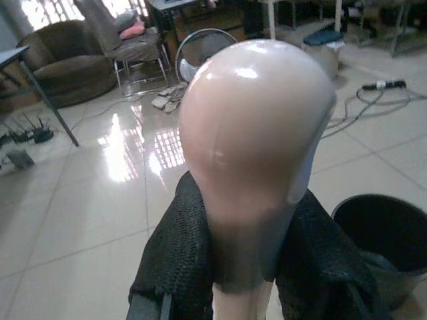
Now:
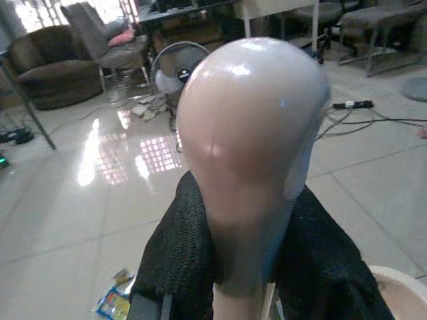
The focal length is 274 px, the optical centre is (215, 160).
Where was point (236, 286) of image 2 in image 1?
on the gripper
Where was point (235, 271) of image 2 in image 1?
on the gripper
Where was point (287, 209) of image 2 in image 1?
on the gripper
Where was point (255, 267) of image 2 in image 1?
on the gripper
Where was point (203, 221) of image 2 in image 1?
on the gripper
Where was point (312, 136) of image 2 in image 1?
on the gripper
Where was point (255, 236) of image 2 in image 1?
on the gripper
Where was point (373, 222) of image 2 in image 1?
out of view
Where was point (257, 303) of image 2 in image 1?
on the gripper
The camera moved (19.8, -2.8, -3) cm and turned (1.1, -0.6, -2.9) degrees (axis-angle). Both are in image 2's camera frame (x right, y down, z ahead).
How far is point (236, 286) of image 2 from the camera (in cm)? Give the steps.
Match in image 1: it moves with the camera, so can't triangulate
Estimated depth ≈ 7.5 cm
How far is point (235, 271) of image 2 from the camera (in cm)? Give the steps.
Match in image 1: it moves with the camera, so can't triangulate
Estimated depth ≈ 6.9 cm
